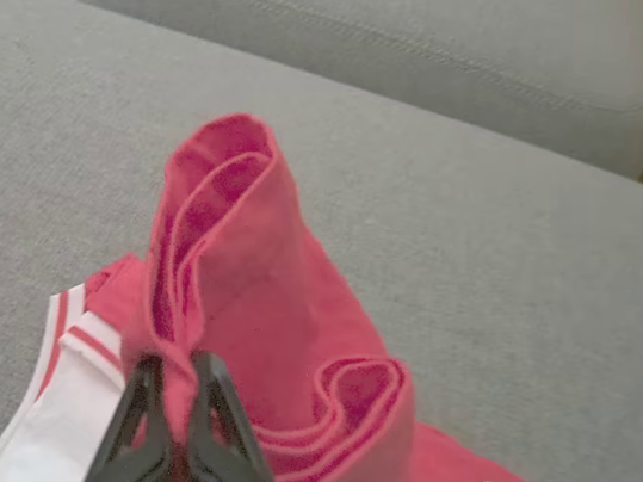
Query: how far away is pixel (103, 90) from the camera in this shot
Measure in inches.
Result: 13.1 inches
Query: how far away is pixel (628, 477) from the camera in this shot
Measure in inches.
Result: 10.1 inches
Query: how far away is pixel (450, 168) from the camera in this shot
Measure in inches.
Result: 14.3 inches
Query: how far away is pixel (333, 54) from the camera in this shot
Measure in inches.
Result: 21.8 inches
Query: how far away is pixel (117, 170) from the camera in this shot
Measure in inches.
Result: 11.4 inches
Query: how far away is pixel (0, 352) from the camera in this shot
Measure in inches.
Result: 8.2 inches
